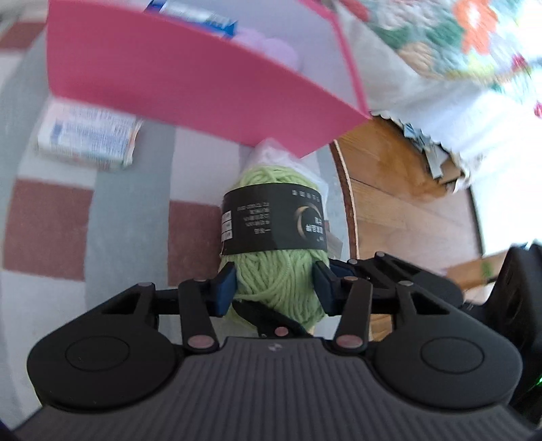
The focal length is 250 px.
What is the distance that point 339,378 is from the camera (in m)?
0.05

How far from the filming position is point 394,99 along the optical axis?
402mm

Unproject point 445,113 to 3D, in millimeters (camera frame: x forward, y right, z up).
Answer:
(502, 437, 246)

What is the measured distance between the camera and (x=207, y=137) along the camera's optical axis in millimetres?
231

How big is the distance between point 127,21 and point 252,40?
0.20 m

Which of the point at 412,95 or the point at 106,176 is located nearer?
the point at 106,176

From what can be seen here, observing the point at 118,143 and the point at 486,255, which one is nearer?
the point at 118,143

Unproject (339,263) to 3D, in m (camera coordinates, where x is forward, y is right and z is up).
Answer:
(0.182, 0.048, -0.040)

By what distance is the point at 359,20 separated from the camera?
28.3 centimetres

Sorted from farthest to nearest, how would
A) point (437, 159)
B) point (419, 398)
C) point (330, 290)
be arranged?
point (437, 159), point (330, 290), point (419, 398)

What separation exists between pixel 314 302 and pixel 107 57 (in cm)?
21.4

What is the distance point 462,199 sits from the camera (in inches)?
43.80

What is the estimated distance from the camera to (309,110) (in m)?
0.20

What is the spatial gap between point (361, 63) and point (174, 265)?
38.9cm

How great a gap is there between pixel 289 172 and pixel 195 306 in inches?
4.42

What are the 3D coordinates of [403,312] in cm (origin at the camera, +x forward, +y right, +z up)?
(6.9, 4.2, -3.3)

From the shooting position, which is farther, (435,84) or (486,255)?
(486,255)

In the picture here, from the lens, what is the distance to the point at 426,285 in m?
0.15

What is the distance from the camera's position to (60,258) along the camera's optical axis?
0.12 metres

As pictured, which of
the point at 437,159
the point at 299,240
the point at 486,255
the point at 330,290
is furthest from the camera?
the point at 486,255

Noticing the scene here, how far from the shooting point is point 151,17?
103 millimetres

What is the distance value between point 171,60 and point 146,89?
3.7 centimetres

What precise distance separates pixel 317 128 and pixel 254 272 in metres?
0.15
